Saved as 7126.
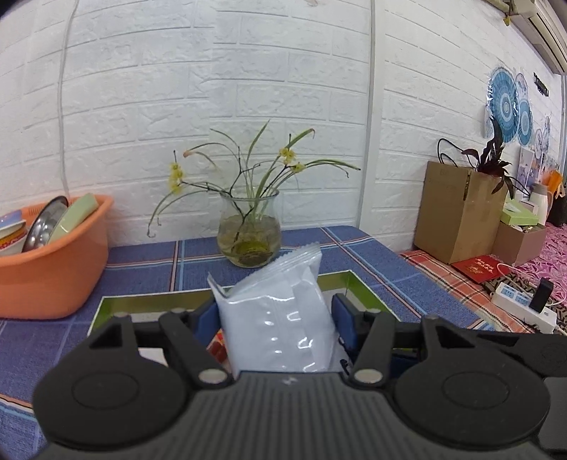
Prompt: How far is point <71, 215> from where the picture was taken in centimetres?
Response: approx. 25.5 centimetres

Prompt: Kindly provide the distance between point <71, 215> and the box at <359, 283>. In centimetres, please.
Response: approx. 36.0 centimetres

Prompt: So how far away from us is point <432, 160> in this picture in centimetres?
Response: approx. 63.3 centimetres

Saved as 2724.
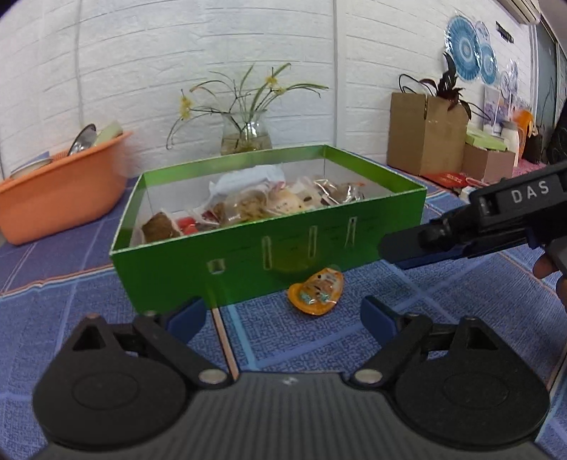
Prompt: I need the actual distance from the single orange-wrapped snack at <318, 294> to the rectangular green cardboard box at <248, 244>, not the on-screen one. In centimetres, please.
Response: approx. 6.3 centimetres

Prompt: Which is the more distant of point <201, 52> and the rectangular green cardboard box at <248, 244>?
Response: point <201, 52>

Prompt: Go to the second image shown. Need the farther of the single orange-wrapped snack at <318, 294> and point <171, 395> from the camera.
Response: the single orange-wrapped snack at <318, 294>

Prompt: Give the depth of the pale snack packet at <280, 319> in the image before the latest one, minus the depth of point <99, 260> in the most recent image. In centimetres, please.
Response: -13.6 centimetres

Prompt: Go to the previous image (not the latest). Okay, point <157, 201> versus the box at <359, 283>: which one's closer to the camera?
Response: the box at <359, 283>

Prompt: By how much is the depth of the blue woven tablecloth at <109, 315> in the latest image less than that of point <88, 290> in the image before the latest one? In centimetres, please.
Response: 11.1 centimetres

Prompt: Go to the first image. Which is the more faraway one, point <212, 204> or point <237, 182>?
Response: point <212, 204>

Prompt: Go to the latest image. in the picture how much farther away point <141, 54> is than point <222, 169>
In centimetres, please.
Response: approx. 8.2 centimetres

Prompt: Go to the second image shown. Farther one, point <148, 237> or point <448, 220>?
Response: point <148, 237>

